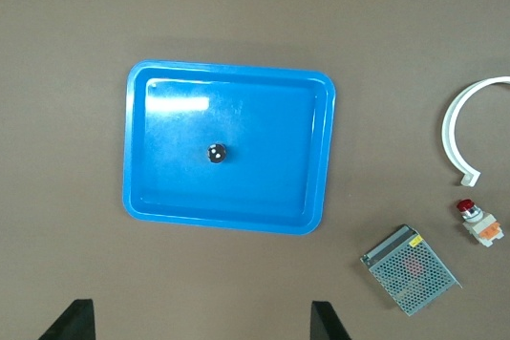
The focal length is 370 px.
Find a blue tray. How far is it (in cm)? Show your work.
Pixel: (267, 116)
Edges: (125, 137), (327, 155)
Size in the image = √((327 - 125)² + (155 - 137)²) = 203 px
Real size ≈ 33.0 cm
Depth = focal length × real size / size in the image = 370 × 33.0 / 203 = 60.1 cm
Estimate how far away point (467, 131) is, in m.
0.605
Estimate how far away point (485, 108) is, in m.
0.598
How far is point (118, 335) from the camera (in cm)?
69.4
